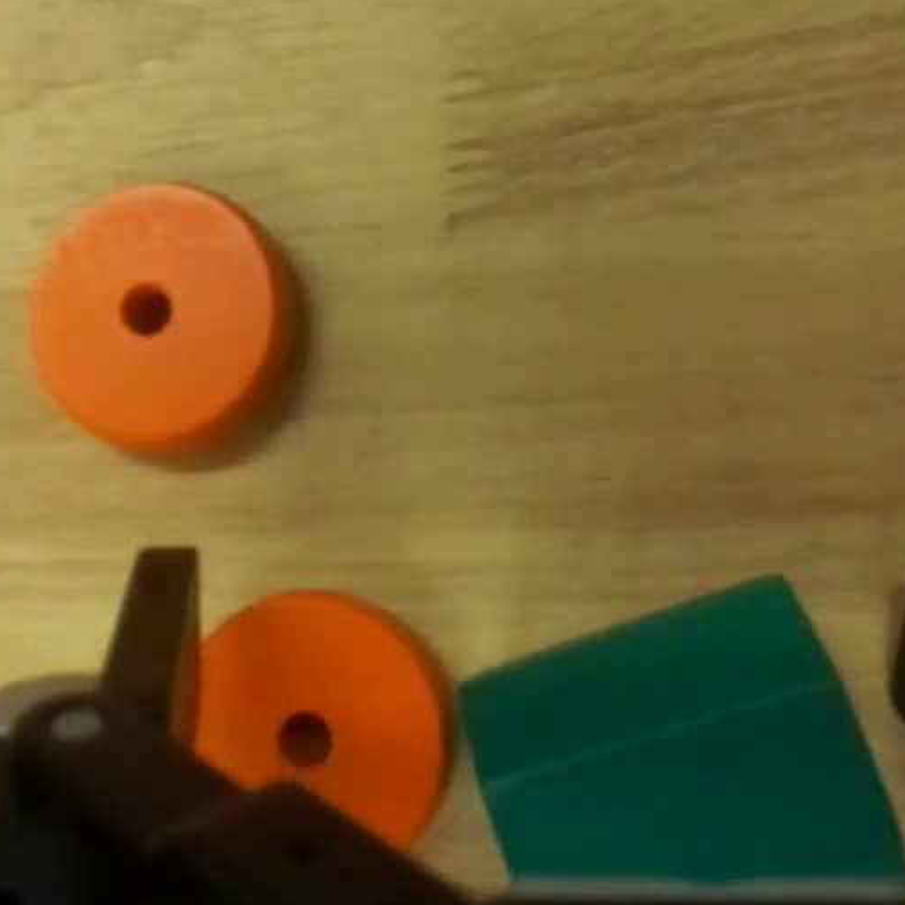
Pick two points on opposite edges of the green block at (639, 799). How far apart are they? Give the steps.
True span ≈ 3.9 cm
Opposite edges: (498, 847), (858, 727)
Apparent span = sqrt((858 - 498)^2 + (847 - 727)^2) = 379 px
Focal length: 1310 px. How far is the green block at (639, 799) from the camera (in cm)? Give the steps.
Depth = focal length * true span / apparent span = 1310 * 3.9 / 379 = 13.5 cm
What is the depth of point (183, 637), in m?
0.14
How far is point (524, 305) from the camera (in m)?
0.18
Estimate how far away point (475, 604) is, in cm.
17.4
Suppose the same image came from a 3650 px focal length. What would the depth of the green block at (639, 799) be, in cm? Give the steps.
Depth = focal length * true span / apparent span = 3650 * 3.9 / 379 = 37.6 cm
